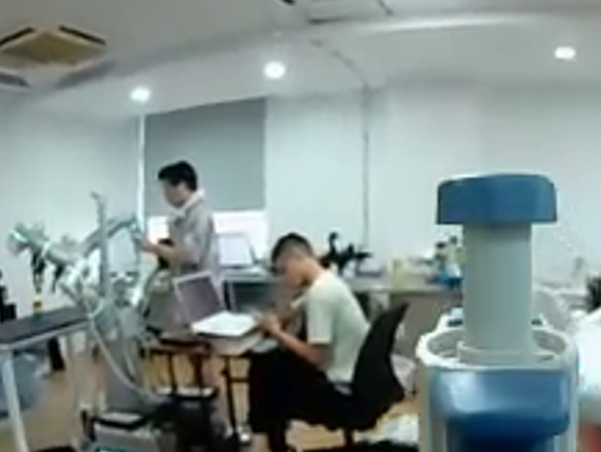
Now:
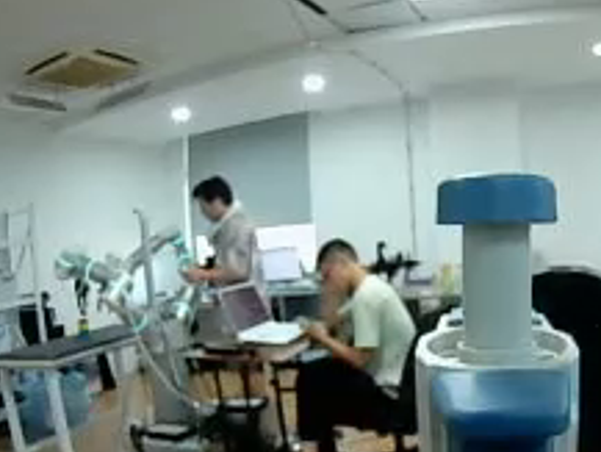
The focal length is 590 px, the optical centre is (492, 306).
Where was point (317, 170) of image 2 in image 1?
[272, 157]
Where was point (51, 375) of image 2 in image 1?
[4, 358]
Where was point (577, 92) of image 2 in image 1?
[537, 93]
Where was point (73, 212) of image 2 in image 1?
[29, 190]
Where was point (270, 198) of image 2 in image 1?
[223, 182]
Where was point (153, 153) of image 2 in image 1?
[110, 133]
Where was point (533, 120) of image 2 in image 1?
[490, 118]
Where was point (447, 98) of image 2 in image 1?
[406, 91]
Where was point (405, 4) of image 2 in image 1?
out of view
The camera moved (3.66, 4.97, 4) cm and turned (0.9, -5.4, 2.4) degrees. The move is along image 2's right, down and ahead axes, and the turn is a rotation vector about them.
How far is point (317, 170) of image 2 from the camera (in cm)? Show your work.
In image 1: (272, 157)
Lens distortion: too large to triangulate
Depth ≈ 563.1 cm
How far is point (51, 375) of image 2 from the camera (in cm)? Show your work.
In image 1: (4, 358)
Lens distortion: too large to triangulate
Depth ≈ 237.3 cm
